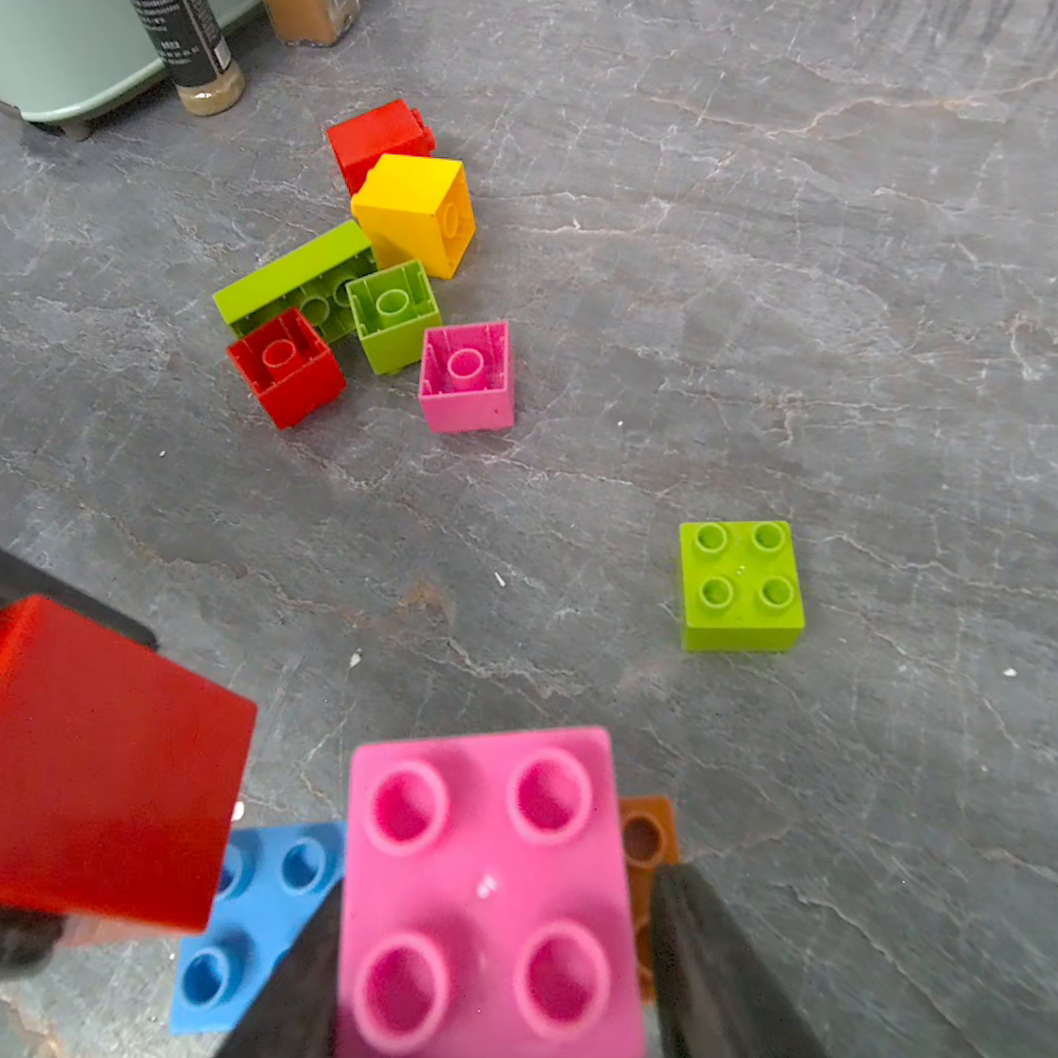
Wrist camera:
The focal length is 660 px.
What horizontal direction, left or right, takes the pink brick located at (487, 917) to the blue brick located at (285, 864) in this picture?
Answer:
left
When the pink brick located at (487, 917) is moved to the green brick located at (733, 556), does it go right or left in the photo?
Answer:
right
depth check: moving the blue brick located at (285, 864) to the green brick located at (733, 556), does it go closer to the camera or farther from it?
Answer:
farther
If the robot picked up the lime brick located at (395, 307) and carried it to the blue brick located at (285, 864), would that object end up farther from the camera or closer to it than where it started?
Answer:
closer
